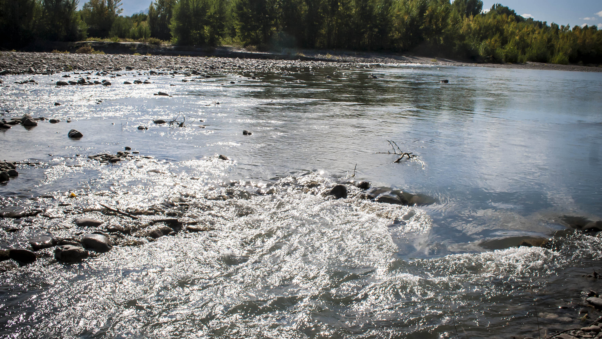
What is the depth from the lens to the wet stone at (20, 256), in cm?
393.6
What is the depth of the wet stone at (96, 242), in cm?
425.8
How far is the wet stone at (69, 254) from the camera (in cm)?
401.6
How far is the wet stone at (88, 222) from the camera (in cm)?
475.4
